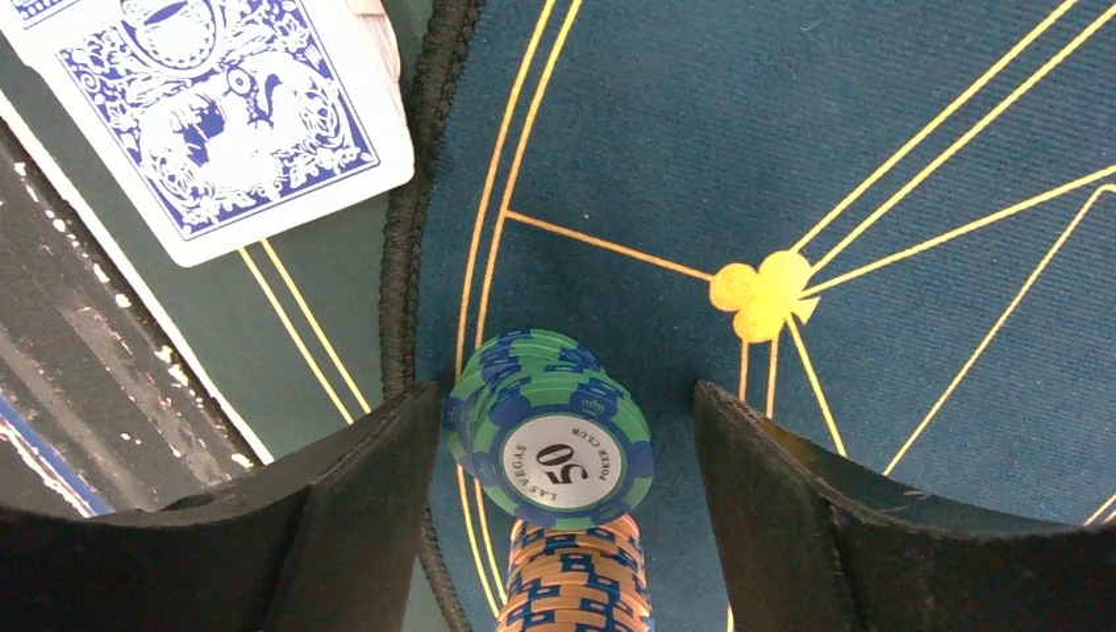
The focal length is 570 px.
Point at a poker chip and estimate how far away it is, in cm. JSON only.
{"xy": [544, 424], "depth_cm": 12.1}
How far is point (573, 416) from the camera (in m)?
0.12
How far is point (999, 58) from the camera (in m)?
0.11
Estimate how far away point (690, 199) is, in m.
0.13
